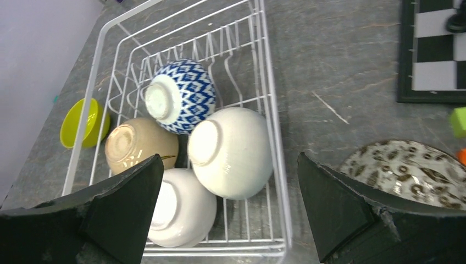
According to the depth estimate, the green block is 24 centimetres from the camera.
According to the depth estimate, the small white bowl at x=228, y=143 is 26 centimetres from the camera.
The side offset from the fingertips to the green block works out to 23 centimetres to the right.
